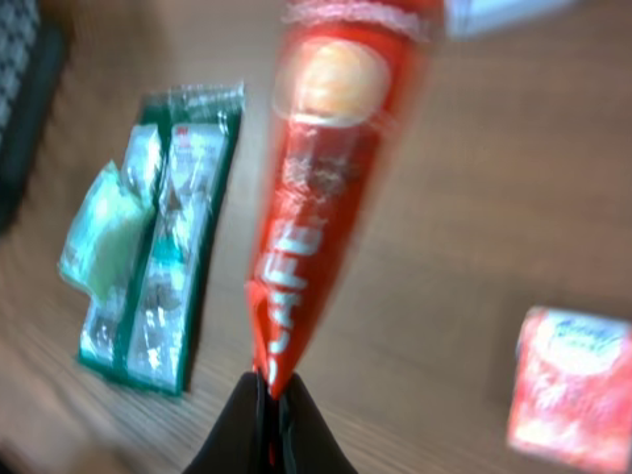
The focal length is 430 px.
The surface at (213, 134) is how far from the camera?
Around 38.6cm.
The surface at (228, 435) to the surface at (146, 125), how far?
Around 42.7cm.
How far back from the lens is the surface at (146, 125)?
Around 43.0cm.
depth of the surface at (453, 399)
Around 28.0cm.
